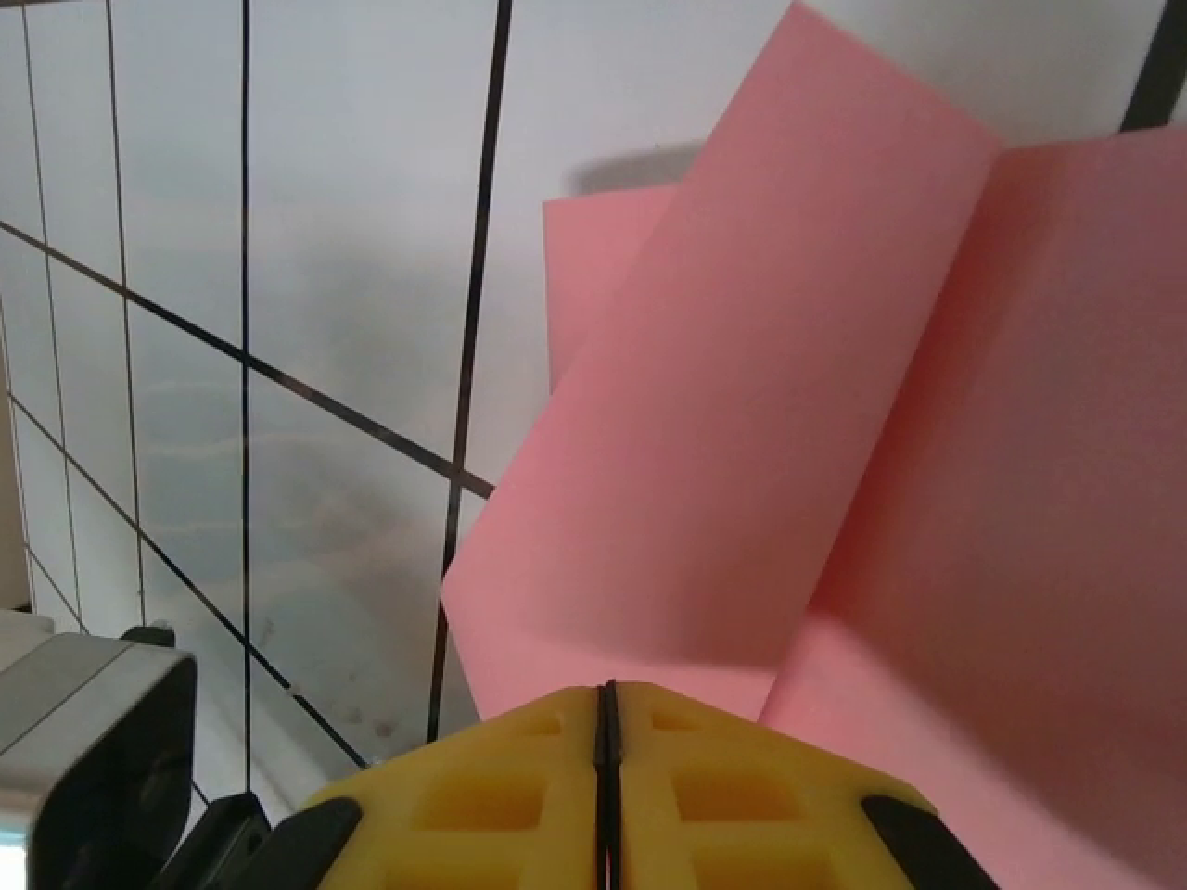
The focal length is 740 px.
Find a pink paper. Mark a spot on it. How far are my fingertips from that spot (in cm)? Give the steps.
Where the fingertips would meet: pixel (609, 723), depth ~ 9.3 cm
Pink paper: pixel (768, 371), depth ~ 7.7 cm
Ahead = object depth - fingertip depth = 7.7 - 9.3 = -1.6 cm
Right of the fingertips ~ 1.6 cm
Down from the fingertips ~ -4.3 cm
Total distance = sqrt(ahead**2 + right**2 + down**2) = sqrt((-1.6)**2 + 1.6**2 + (-4.3)**2) = 4.9 cm
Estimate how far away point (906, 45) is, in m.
0.087
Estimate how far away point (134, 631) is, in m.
0.138
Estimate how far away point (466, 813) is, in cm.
7.2
